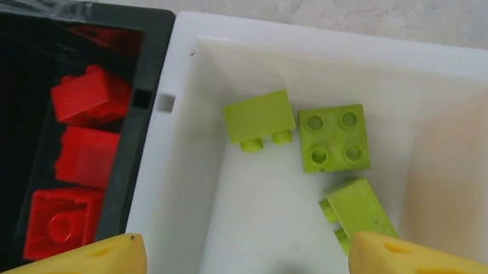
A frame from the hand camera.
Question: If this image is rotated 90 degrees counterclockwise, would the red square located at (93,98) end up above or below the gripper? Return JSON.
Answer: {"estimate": "below"}

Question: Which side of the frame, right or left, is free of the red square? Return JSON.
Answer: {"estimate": "right"}

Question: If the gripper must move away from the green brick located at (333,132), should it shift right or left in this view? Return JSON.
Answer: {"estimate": "left"}

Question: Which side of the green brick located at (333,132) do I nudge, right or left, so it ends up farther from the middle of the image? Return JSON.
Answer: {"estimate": "left"}

